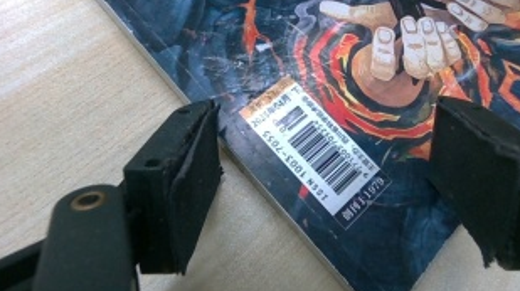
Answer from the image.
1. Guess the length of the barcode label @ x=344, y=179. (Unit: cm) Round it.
4 cm.
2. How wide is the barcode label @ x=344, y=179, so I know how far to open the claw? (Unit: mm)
19 mm.
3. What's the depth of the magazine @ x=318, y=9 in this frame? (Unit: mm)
127 mm.
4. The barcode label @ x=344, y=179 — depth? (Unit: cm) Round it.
10 cm.
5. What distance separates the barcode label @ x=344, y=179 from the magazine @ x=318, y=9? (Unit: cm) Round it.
6 cm.
